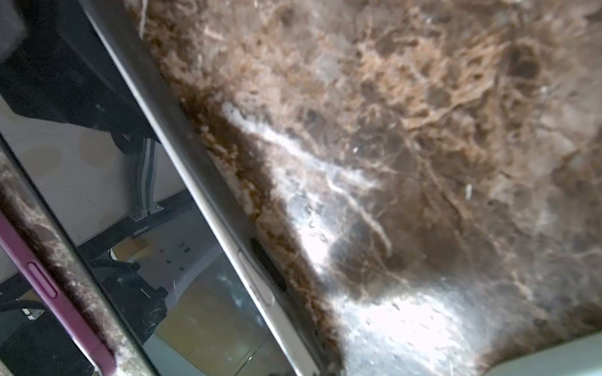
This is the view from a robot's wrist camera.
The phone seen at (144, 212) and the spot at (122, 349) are 3 in apart.
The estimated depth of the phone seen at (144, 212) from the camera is 5 in.
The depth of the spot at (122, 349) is 6 in.
